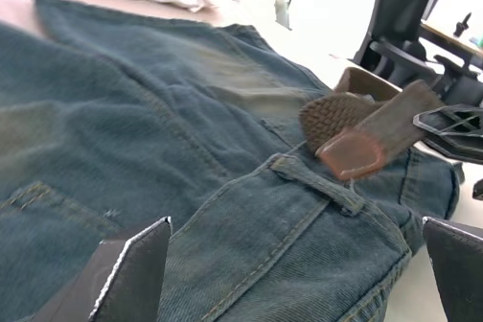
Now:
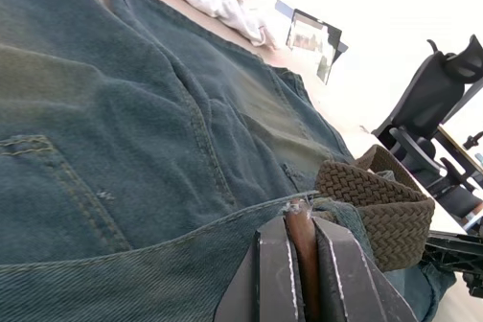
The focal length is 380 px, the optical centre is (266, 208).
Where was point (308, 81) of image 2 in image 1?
[266, 29]
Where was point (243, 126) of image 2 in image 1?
[211, 98]
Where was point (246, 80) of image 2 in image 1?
[202, 53]
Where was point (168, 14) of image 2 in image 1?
[104, 17]
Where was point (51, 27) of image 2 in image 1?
out of view
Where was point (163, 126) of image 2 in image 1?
[133, 130]
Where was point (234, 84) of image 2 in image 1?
[191, 62]
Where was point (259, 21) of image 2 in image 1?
out of view
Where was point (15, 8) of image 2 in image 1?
out of view
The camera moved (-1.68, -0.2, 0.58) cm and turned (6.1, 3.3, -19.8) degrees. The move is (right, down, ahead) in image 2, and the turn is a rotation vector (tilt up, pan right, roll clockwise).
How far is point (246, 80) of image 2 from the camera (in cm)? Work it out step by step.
Same point in image 1: (202, 53)
Lens distortion: small
Corrected for the turn = (202, 53) rotated by (-6.1, -3.3, 19.8) degrees = (231, 81)
Parallax in x = 231 − 246 = -15 px
Pixels from centre = 231 − 266 = -35 px
Depth = (focal length × move right − pixels from centre × move ahead) / parallax = (380 × (-1.68) − (-35) × 0.58) / (-15) = (-638.4 − (-20.3)) / (-15) = -618.1 / (-15) = 41.2 cm
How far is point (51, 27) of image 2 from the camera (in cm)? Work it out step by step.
Same point in image 1: out of view, so can't triangulate
Estimated depth ≈ 23.4 cm
